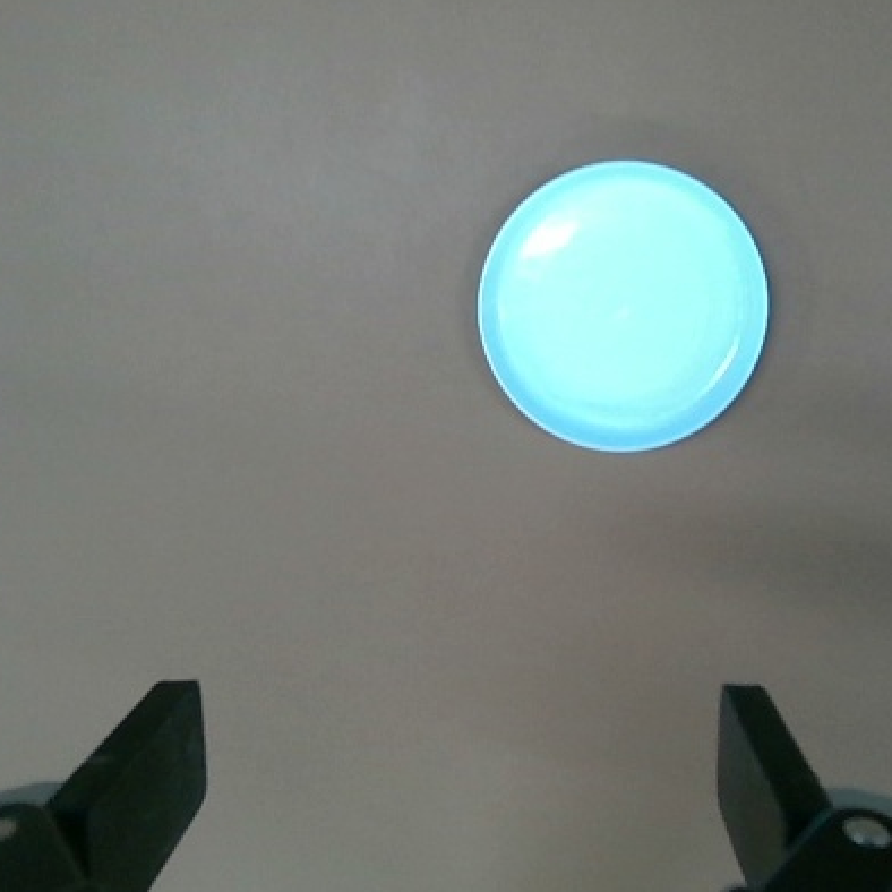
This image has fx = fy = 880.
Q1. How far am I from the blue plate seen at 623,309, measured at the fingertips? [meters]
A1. 0.439 m

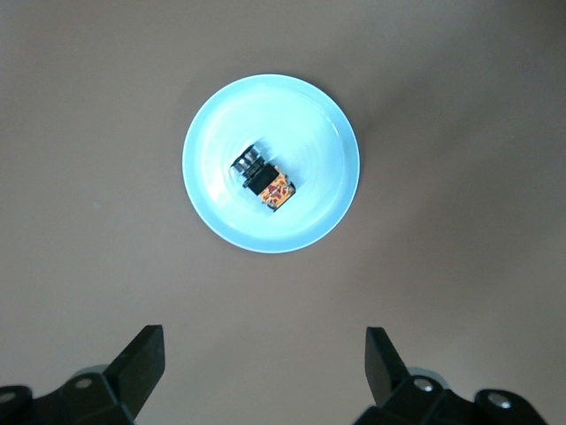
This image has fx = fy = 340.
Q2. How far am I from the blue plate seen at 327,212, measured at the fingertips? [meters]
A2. 0.229 m

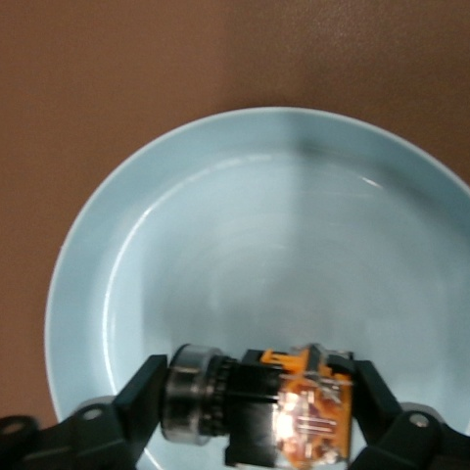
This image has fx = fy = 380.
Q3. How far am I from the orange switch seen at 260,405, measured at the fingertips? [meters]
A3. 0.045 m

